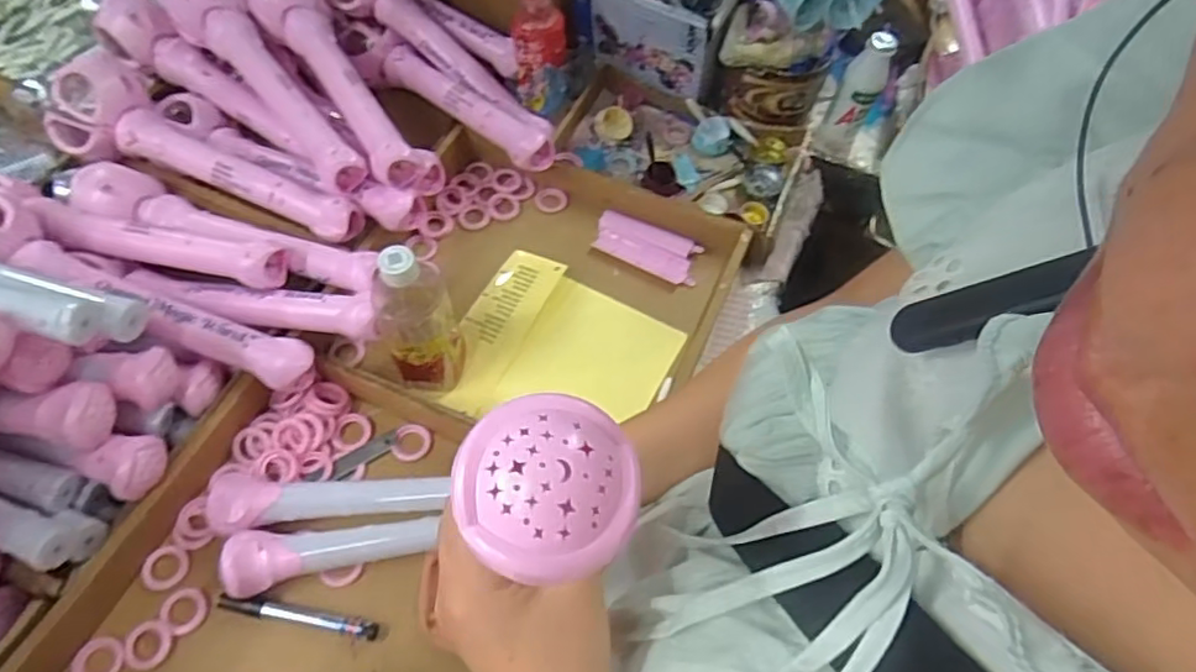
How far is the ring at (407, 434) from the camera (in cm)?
68.8
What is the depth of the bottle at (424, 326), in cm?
65.5
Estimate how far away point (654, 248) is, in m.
0.82
